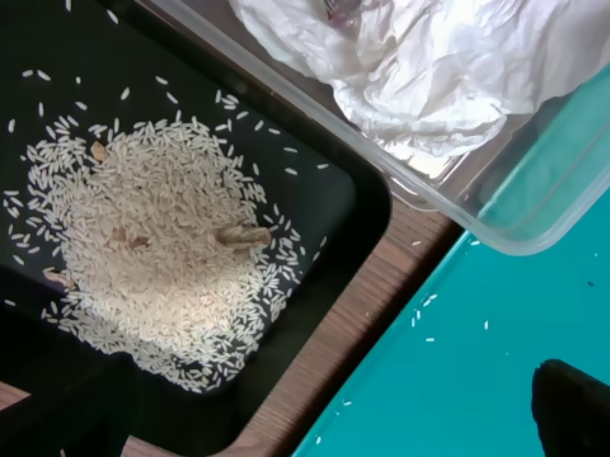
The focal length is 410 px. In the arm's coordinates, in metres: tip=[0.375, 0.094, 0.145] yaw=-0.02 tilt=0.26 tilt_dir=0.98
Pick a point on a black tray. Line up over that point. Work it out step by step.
Black tray: at (6, 51)
Going straight down, the gripper lands at: (299, 227)
Error right in the picture: about -0.141 m
Error up in the picture: about 0.091 m
Picture right, in the arm's axes = (cos(yaw), sin(yaw)) = (cos(-0.02), sin(-0.02)) = (1.000, -0.020)
Picture up, in the arm's axes = (-sin(yaw), cos(yaw)) = (0.020, 1.000)
Move = error right * picture right + error up * picture up = -0.141 * (1.000, -0.020) + 0.091 * (0.020, 1.000) = (-0.139, 0.094) m
Target = tip + move = (0.375, 0.094) + (-0.139, 0.094) = (0.236, 0.188) m
Distance to move = sqrt((-0.139)^2 + 0.094^2) = 0.168 m
Lined up to begin with (within 0.02 m)? 0.168 >= 0.02, so no
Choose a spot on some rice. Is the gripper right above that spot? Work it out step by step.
Rice: at (159, 254)
Going straight down, the gripper lands at: (299, 227)
Error right in the picture: about -0.080 m
Error up in the picture: about -0.014 m
Picture right, in the arm's axes = (cos(yaw), sin(yaw)) = (cos(-0.02), sin(-0.02)) = (1.000, -0.020)
Picture up, in the arm's axes = (-sin(yaw), cos(yaw)) = (0.020, 1.000)
Move = error right * picture right + error up * picture up = -0.080 * (1.000, -0.020) + (-0.014) * (0.020, 1.000) = (-0.080, -0.012) m
Target = tip + move = (0.375, 0.094) + (-0.080, -0.012) = (0.295, 0.082) m
Distance to move = sqrt((-0.080)^2 + (-0.012)^2) = 0.081 m
Lined up (within 0.02 m)? 0.081 >= 0.02, so no
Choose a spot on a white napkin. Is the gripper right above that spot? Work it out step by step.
White napkin: at (440, 64)
Going straight down, the gripper lands at: (299, 227)
Error right in the picture: about 0.063 m
Error up in the picture: about 0.085 m
Picture right, in the arm's axes = (cos(yaw), sin(yaw)) = (cos(-0.02), sin(-0.02)) = (1.000, -0.020)
Picture up, in the arm's axes = (-sin(yaw), cos(yaw)) = (0.020, 1.000)
Move = error right * picture right + error up * picture up = 0.063 * (1.000, -0.020) + 0.085 * (0.020, 1.000) = (0.065, 0.084) m
Target = tip + move = (0.375, 0.094) + (0.065, 0.084) = (0.440, 0.178) m
Distance to move = sqrt(0.065^2 + 0.084^2) = 0.106 m
Lined up (within 0.02 m)? 0.106 >= 0.02, so no
